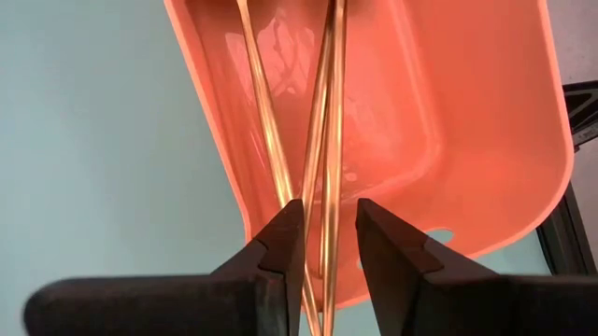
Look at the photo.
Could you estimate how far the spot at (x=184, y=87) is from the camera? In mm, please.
185 mm

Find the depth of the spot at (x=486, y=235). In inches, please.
5.2 in

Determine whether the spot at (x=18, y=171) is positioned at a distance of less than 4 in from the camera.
no

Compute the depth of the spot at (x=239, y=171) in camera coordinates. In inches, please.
6.1 in

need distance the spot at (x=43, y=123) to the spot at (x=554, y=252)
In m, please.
0.348 m

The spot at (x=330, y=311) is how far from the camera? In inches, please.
4.8 in

